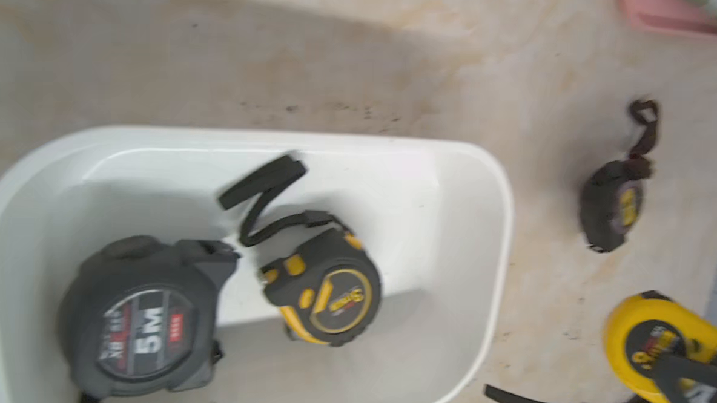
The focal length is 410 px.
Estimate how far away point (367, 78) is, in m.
0.252
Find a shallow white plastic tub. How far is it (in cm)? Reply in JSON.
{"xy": [106, 184], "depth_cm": 20.1}
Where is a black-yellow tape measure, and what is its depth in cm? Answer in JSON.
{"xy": [324, 285], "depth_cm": 23.2}
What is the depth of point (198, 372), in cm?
20.7
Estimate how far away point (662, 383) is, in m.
0.230
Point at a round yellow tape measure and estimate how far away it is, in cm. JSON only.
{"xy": [651, 326], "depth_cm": 23.9}
